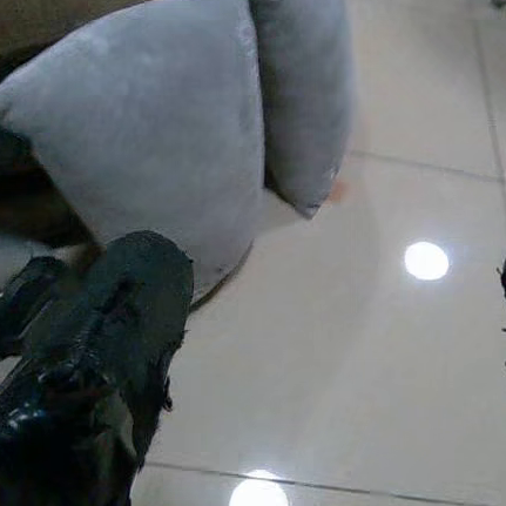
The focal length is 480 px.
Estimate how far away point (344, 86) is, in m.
0.684
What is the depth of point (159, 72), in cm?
40.4
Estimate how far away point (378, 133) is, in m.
0.943
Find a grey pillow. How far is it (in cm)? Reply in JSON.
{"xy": [137, 112], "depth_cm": 39.7}
